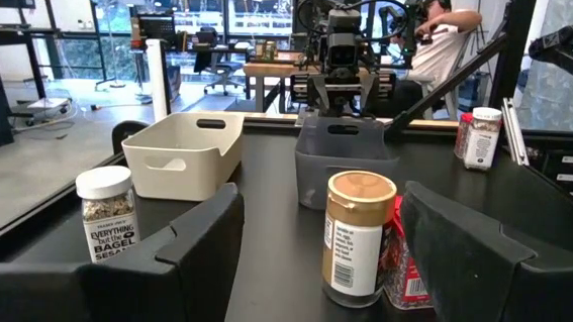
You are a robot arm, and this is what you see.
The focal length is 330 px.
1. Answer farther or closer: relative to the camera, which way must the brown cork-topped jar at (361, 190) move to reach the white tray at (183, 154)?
farther
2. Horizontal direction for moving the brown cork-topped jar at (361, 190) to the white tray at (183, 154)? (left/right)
left
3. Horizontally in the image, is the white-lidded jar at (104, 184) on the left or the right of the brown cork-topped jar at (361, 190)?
left
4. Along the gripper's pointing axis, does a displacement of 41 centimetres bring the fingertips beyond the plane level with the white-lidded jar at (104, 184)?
yes
